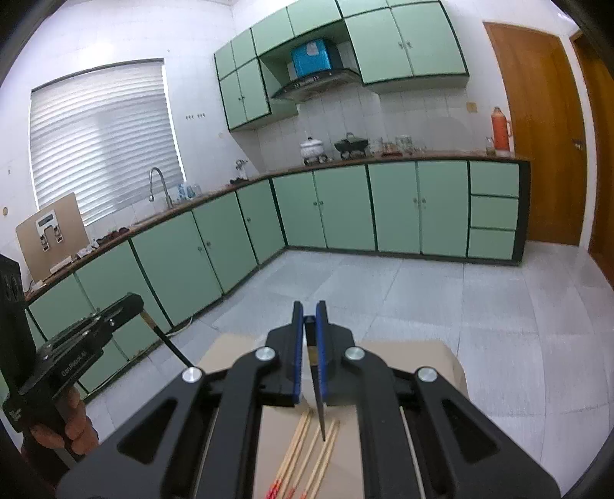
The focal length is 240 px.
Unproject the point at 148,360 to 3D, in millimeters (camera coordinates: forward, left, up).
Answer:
(1208, 1108, -752)

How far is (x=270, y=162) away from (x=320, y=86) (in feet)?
4.112

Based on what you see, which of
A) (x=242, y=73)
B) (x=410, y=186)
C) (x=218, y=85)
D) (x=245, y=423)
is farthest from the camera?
(x=218, y=85)

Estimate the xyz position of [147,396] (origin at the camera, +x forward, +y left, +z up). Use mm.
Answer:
(925, 943, -844)

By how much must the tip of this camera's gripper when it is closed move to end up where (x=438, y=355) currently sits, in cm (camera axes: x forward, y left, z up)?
(27.8, -27.1, -18.3)

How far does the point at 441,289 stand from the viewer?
4.395ft

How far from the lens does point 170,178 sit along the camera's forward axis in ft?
6.022

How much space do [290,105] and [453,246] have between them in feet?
6.742

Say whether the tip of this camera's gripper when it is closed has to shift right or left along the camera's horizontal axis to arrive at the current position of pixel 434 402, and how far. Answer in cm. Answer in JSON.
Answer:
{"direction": "right", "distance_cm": 3.3}

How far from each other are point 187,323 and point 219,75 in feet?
8.488

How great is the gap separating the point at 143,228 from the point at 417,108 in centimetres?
233.0

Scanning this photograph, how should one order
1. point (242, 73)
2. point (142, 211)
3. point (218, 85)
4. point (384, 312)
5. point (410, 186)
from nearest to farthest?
point (384, 312), point (410, 186), point (142, 211), point (242, 73), point (218, 85)

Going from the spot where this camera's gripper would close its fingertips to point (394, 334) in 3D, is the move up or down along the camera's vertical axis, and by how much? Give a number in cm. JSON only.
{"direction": "down", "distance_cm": 40.0}

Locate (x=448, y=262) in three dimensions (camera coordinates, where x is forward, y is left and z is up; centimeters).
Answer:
(158.8, -107.1, -8.5)

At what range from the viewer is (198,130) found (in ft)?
6.540

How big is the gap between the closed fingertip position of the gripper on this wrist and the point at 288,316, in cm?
139.2

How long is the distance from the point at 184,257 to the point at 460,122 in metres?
2.450

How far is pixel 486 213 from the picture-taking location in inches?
49.62

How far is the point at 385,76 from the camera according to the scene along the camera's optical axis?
127.9cm

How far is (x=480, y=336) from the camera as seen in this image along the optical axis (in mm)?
910

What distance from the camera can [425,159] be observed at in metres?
1.360

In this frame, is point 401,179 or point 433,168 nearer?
point 433,168

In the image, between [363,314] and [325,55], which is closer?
[363,314]

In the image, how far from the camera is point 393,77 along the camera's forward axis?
125.6cm

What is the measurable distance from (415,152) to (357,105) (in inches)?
31.79

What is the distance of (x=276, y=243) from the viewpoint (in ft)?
7.610

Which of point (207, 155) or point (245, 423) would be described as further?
point (207, 155)
